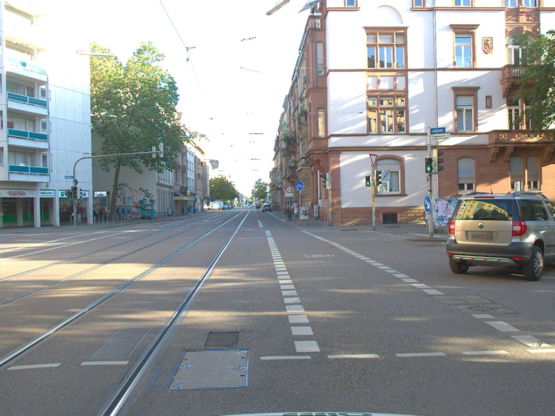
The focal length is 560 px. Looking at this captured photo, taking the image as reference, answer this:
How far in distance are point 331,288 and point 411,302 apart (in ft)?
5.92

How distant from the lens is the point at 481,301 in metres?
8.48

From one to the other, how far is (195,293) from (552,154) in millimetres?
33673

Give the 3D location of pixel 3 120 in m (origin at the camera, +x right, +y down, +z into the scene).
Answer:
(-21.58, -6.62, 45.03)

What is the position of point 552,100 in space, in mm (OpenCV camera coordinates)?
(14972, -5579, 29977)

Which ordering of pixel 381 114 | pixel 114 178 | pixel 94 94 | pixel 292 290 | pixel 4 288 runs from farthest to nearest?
1. pixel 114 178
2. pixel 94 94
3. pixel 381 114
4. pixel 4 288
5. pixel 292 290

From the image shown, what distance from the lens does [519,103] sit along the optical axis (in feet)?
122

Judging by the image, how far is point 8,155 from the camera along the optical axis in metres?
45.1

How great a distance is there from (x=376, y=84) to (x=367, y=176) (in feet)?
27.0

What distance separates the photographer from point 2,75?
4483 centimetres

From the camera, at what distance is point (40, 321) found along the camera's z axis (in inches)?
309

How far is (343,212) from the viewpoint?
3639 cm

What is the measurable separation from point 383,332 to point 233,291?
154 inches

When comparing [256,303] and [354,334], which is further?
[256,303]

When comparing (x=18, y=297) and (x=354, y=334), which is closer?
(x=354, y=334)

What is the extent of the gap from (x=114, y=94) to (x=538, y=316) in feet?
194

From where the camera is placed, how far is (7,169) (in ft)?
148

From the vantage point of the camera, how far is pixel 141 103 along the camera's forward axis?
200 feet

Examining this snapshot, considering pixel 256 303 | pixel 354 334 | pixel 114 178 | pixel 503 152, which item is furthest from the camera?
pixel 114 178

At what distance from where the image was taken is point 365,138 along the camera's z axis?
36535 mm

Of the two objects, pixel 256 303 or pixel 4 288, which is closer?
pixel 256 303

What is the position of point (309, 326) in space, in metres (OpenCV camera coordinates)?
(0.40, 1.42, 7.04)

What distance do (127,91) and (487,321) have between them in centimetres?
6308
